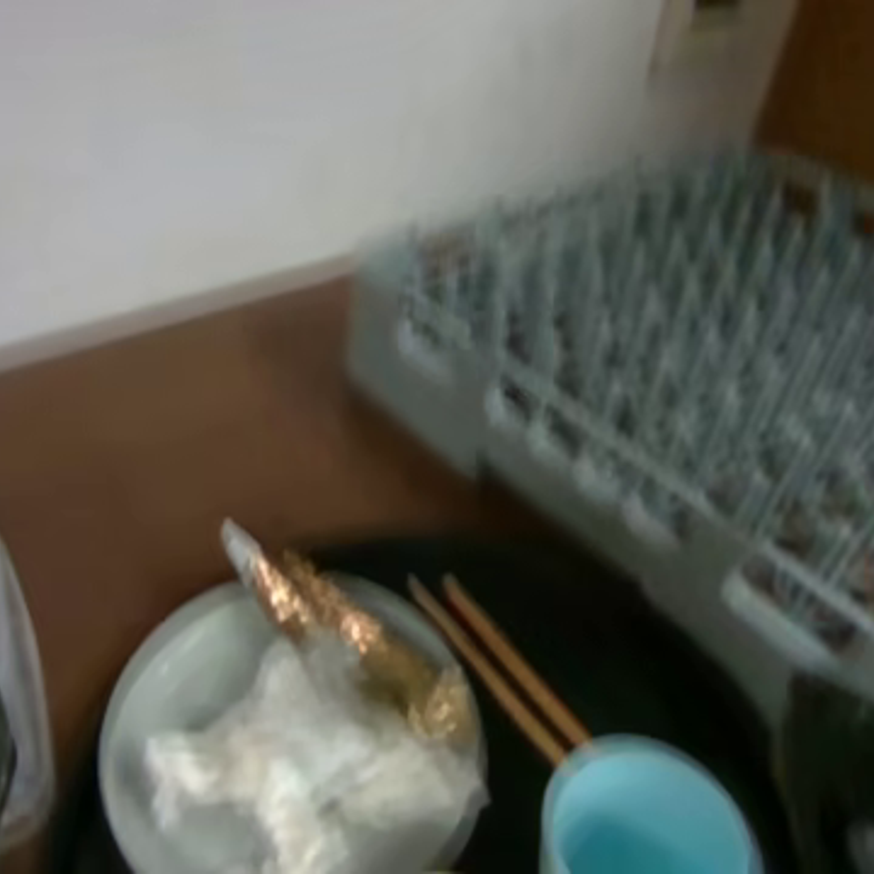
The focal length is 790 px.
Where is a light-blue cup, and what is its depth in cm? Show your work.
Pixel: (644, 816)
Endpoints: (545, 804), (734, 804)
Apparent size = 734 - 545 = 189 px
Actual size ≈ 7.8 cm
Depth = focal length · actual size / apparent size = 790 · 7.8 / 189 = 32.6 cm
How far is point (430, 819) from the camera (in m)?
0.373
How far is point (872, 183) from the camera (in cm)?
93.3
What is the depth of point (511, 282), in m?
0.687
